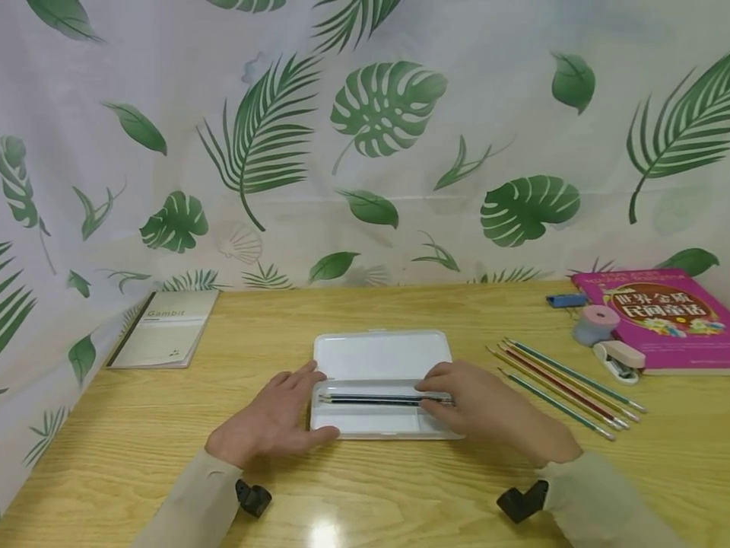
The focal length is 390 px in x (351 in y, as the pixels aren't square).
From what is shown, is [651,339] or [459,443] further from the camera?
[651,339]

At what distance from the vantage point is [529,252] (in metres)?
0.723

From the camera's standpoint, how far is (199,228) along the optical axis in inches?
25.40

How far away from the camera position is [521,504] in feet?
1.353

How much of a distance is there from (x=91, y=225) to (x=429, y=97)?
519mm

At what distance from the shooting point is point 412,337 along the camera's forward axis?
612 mm

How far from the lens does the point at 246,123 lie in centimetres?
52.8

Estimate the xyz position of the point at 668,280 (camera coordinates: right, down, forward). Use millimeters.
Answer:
(495, 12, 732)

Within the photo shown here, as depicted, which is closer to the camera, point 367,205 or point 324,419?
point 324,419

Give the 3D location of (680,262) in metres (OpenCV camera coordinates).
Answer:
(0.525, -0.022, 0.751)

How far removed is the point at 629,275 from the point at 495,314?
248 mm

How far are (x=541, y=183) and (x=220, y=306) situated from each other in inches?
23.13

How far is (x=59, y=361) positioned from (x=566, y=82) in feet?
2.544

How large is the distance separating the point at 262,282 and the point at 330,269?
0.455ft

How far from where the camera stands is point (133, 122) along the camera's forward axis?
1.570 feet

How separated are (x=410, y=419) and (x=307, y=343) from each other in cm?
21.5

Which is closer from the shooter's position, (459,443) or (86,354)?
(459,443)

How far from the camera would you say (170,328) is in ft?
2.222

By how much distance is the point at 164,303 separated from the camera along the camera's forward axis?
2.437 feet

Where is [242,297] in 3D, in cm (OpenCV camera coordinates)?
(-24.2, 5.2, 75.3)

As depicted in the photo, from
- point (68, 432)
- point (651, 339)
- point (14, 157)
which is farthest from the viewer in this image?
point (651, 339)

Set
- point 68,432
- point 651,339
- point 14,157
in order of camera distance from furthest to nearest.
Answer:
point 651,339 > point 68,432 > point 14,157

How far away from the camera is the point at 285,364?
616 millimetres
